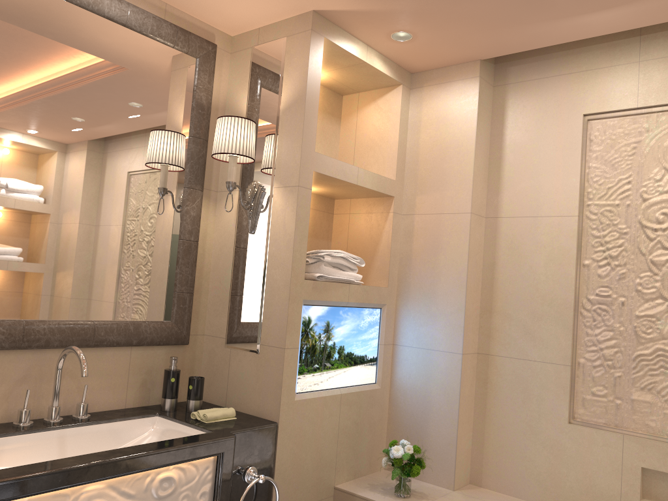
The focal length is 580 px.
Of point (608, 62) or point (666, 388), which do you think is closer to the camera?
point (666, 388)

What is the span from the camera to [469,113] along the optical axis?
270cm

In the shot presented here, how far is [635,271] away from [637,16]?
38.8 inches

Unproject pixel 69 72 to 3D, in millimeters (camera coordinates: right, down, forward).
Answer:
(-939, -633, 2053)

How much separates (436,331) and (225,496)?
3.96ft

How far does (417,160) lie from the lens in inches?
112

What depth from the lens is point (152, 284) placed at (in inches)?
91.7

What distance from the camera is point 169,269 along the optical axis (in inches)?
93.9

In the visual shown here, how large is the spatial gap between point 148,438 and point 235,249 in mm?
822

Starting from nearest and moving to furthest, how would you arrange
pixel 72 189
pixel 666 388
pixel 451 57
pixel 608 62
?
pixel 72 189 < pixel 666 388 < pixel 608 62 < pixel 451 57

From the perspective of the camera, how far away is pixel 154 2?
233cm

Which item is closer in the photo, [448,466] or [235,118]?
[235,118]

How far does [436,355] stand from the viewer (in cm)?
268

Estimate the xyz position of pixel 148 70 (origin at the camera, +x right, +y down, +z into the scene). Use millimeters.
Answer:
(-736, -713, 2295)

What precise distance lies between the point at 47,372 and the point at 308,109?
54.2 inches

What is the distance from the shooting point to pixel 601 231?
8.02 ft

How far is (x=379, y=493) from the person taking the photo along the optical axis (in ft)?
8.03

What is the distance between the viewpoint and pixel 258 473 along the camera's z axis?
2137 mm

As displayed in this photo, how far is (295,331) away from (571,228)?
1.26 meters

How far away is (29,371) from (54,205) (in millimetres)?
578

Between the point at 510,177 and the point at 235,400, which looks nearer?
the point at 235,400

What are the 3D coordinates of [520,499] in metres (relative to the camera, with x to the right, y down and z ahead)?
(0.81, 1.08, 2.51)

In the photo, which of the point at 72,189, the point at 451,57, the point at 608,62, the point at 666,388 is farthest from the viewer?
the point at 451,57
